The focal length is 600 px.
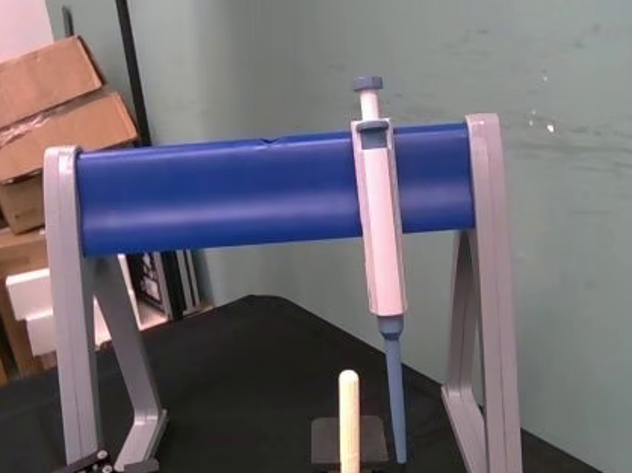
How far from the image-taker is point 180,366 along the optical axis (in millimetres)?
648

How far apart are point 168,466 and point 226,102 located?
3.180 ft

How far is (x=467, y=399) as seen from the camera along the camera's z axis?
525mm

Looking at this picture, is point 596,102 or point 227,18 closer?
point 596,102

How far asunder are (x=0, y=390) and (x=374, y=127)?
503mm

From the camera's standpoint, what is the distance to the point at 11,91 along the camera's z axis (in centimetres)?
152.4

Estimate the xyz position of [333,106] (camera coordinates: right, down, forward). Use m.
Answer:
(0.030, -0.226, 1.026)

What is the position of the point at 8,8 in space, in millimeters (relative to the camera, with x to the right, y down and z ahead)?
(-1159, -861, 2193)

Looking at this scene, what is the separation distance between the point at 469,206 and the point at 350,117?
64.2cm

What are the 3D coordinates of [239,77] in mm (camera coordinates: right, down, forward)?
(-162, -337, 1251)

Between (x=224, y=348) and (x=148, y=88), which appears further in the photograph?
(x=148, y=88)

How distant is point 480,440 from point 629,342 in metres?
0.336

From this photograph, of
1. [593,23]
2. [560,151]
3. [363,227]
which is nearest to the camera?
[363,227]

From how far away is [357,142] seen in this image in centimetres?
35.9

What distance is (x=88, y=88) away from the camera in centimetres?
160.9

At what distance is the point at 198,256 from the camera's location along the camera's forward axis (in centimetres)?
169.6

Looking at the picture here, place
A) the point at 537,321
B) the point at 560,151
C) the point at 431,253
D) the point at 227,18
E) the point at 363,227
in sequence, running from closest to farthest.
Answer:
the point at 363,227 → the point at 560,151 → the point at 537,321 → the point at 431,253 → the point at 227,18

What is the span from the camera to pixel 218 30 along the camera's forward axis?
4.158 ft

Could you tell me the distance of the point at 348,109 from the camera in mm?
995

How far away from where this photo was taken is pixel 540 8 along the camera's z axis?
675 mm

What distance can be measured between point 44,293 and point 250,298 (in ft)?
3.143

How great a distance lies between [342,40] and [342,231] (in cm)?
65.6
